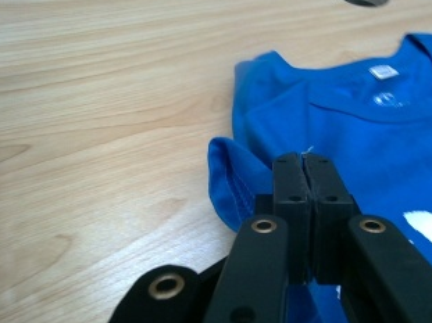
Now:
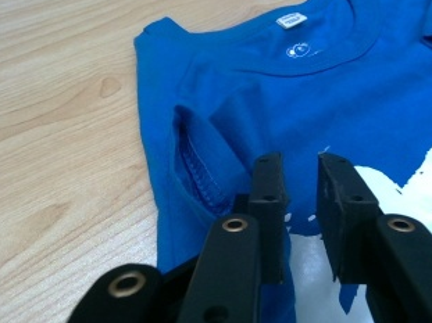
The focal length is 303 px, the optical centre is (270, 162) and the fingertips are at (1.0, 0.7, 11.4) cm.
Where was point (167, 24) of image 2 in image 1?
[273, 56]
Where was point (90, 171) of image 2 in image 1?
[204, 175]
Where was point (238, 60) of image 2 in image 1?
[332, 99]
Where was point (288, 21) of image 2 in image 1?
[381, 73]
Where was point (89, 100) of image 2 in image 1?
[202, 112]
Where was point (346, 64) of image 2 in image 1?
[429, 119]
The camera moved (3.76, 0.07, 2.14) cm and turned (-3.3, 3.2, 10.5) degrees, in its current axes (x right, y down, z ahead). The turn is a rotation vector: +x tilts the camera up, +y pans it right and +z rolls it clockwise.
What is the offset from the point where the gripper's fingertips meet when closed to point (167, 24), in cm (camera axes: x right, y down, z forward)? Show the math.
Same point in image 1: (273, 56)
Lens distortion: small
Without the rotation = (273, 56) rotated by (3.3, -3.2, -10.5) degrees = (235, 39)
Parallax in x = 235 - 167 = 68 px
Pixels from centre = 235 - 270 = -35 px
Depth = (focal length * move right - pixels from centre * move ahead) / parallax = (303 * 3.76 - (-35) * 2.14) / 68 = (1139.28 - (-74.9)) / 68 = 1214.18 / 68 = 17.9 cm
Right of the camera = (x - centre x) * depth / focal length = (167 - 270) * 17.9 / 303 = -6.1 cm
Down from the camera = (y - centre y) * depth / focal length = (24 - 162) * 17.9 / 303 = -8.2 cm
From the fingertips = (right, down, depth) - fingertips = (-6.1, -8.2, 17.9) - (1.0, 0.7, 11.4) = (-7.1, -8.9, 6.5) cm
Between the fingers? no
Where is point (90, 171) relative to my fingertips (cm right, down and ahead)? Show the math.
Same point in image 1: (204, 175)
Lens distortion: small
Without the rotation = (204, 175) rotated by (3.3, -3.2, -10.5) degrees = (188, 171)
Parallax in x = 188 - 90 = 98 px
Pixels from centre = 188 - 270 = -82 px
Depth = (focal length * move right - pixels from centre * move ahead) / parallax = (303 * 3.76 - (-82) * 2.14) / 98 = (1139.28 - (-175.48)) / 98 = 1314.76 / 98 = 13.4 cm
Right of the camera = (x - centre x) * depth / focal length = (90 - 270) * 13.4 / 303 = -8.0 cm
Down from the camera = (y - centre y) * depth / focal length = (171 - 162) * 13.4 / 303 = 0.4 cm
From the fingertips = (right, down, depth) - fingertips = (-8.0, 0.4, 13.4) - (1.0, 0.7, 11.4) = (-9.0, -0.3, 2.0) cm
Between the fingers? no
